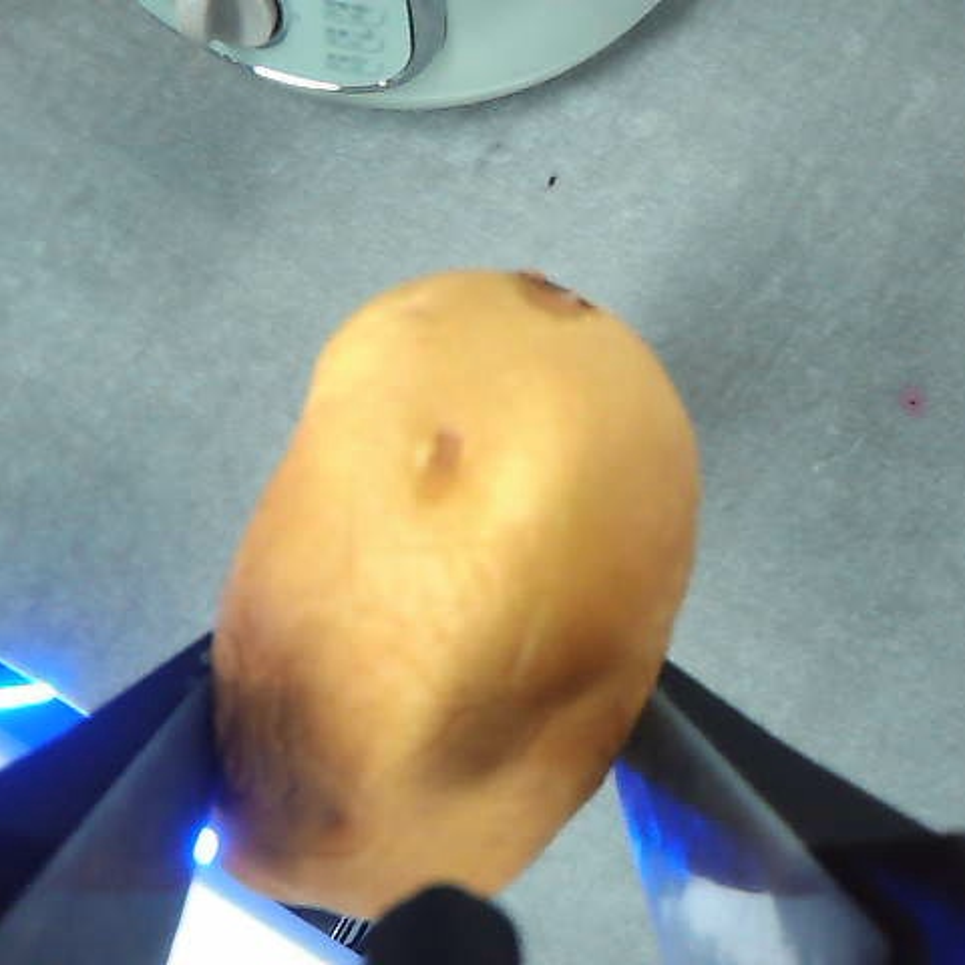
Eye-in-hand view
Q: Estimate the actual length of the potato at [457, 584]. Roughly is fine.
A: 7 centimeters
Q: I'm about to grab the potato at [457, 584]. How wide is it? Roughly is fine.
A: 5 centimeters
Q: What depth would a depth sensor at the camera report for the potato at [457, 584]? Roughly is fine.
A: 8 centimeters
